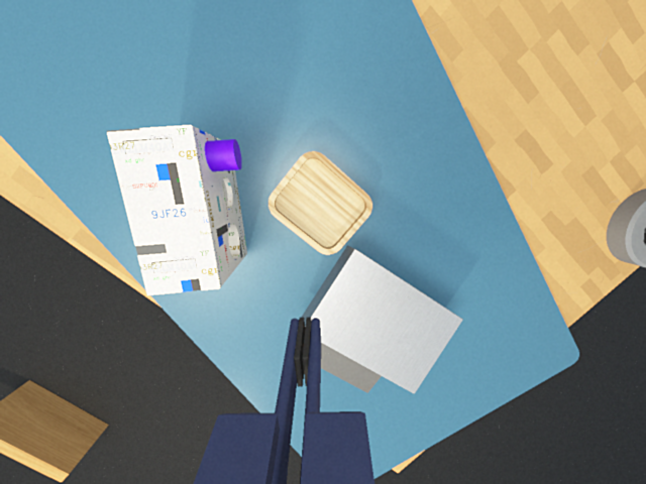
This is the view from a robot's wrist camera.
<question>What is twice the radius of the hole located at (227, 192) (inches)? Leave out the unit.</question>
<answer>1.1</answer>
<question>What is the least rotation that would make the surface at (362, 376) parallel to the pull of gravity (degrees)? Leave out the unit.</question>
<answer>90</answer>
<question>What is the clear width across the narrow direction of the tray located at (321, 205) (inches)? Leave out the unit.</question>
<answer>2.5</answer>
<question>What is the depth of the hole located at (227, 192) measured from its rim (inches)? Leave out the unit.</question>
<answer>0.2</answer>
